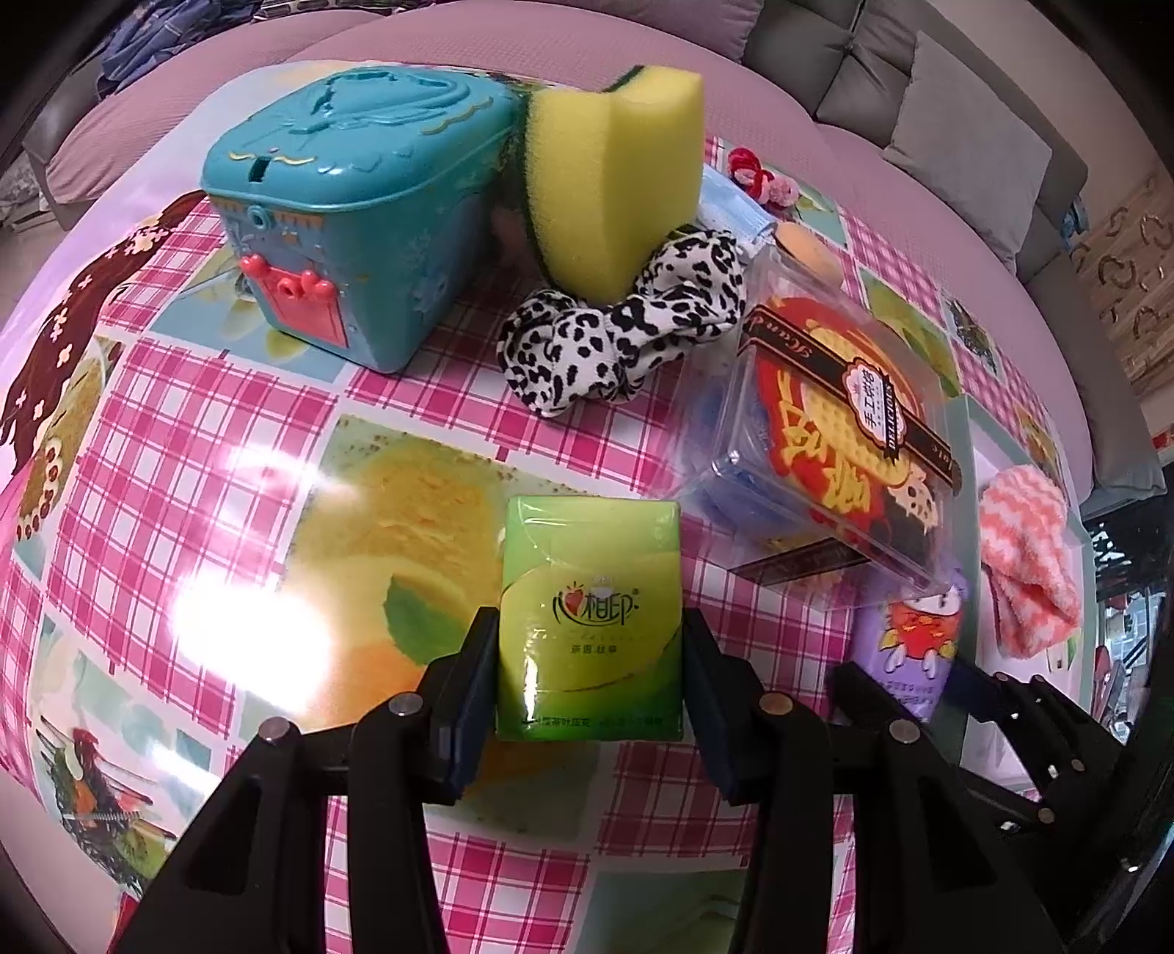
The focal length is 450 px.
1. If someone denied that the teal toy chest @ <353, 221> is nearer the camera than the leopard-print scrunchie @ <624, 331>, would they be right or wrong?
wrong
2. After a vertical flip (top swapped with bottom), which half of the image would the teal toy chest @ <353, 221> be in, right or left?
left
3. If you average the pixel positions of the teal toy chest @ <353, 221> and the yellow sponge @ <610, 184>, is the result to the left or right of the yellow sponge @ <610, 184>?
left
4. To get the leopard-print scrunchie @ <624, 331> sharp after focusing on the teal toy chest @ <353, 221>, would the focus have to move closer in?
no
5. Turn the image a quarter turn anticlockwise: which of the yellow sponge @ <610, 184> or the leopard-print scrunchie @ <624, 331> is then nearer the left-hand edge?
the yellow sponge
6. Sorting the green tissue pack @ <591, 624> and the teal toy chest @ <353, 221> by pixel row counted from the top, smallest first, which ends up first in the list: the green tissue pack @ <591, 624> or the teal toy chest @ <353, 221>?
the teal toy chest
